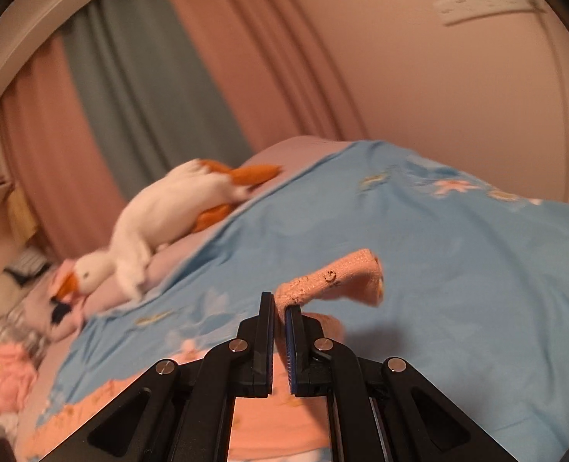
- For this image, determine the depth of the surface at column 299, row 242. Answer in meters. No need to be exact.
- 0.47 meters from the camera.
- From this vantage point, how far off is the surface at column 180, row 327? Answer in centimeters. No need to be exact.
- 40 centimeters, roughly.
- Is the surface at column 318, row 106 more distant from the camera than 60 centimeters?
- yes
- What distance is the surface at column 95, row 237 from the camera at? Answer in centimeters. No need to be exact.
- About 123 centimeters from the camera.
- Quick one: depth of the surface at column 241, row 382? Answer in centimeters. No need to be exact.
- Roughly 6 centimeters from the viewpoint.
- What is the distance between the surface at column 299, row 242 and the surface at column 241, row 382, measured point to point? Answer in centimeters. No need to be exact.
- Just about 41 centimeters.
